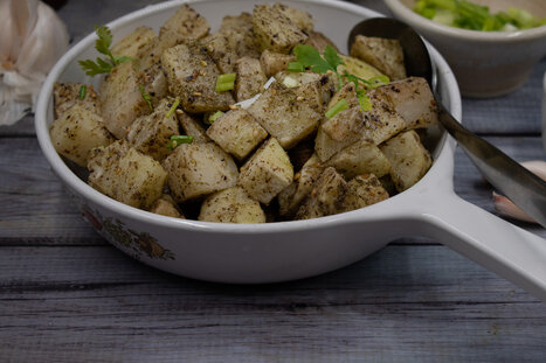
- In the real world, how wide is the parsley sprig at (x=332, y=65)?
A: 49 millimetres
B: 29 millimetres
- B: 29 millimetres
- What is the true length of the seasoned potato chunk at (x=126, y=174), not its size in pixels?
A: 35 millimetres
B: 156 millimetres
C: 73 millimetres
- A: 35 millimetres
